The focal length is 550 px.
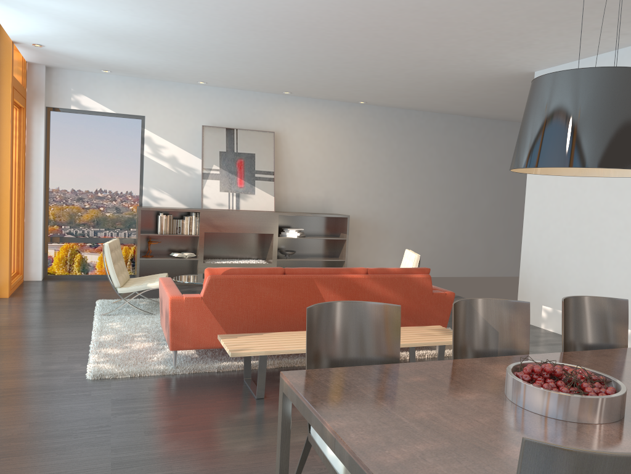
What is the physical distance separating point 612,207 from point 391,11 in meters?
3.10

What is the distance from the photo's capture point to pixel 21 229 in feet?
25.7

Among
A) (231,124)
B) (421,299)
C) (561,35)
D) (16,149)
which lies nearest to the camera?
(421,299)

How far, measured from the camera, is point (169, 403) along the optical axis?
3723mm

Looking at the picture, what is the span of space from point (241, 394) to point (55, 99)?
243 inches

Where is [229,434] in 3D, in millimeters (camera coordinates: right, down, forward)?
(-519, 1222, 3300)

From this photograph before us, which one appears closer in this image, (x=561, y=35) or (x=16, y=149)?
(x=561, y=35)

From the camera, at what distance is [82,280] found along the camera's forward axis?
27.3 feet

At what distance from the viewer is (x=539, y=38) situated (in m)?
5.49

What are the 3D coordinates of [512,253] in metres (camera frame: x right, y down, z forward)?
(4.08, 0.44, 11.29)

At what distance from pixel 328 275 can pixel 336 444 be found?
289cm

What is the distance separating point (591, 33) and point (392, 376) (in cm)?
451

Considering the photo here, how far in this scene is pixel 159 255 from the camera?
851 cm

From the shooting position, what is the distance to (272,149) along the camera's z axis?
914 cm

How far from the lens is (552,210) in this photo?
652 centimetres

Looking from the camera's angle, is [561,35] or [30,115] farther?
[30,115]

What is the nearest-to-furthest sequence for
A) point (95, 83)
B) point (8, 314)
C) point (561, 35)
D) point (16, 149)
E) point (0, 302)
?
point (561, 35) < point (8, 314) < point (0, 302) < point (16, 149) < point (95, 83)

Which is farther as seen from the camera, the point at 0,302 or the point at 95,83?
the point at 95,83

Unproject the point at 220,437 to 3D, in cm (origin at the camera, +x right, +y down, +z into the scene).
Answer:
(-57, 122, 326)

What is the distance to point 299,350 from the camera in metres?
3.94

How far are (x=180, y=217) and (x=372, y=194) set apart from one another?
350 centimetres

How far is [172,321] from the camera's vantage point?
4244 millimetres

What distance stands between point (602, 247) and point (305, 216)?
488 centimetres
